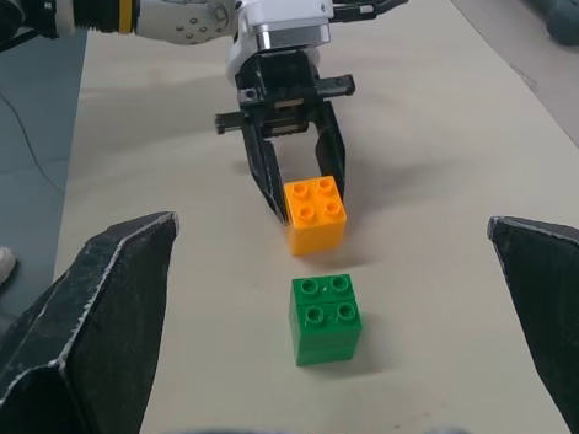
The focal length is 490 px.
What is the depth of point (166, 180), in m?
0.34
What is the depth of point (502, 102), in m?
0.42
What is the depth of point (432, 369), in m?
0.26
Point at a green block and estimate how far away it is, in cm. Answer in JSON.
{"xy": [323, 307], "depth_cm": 23.5}
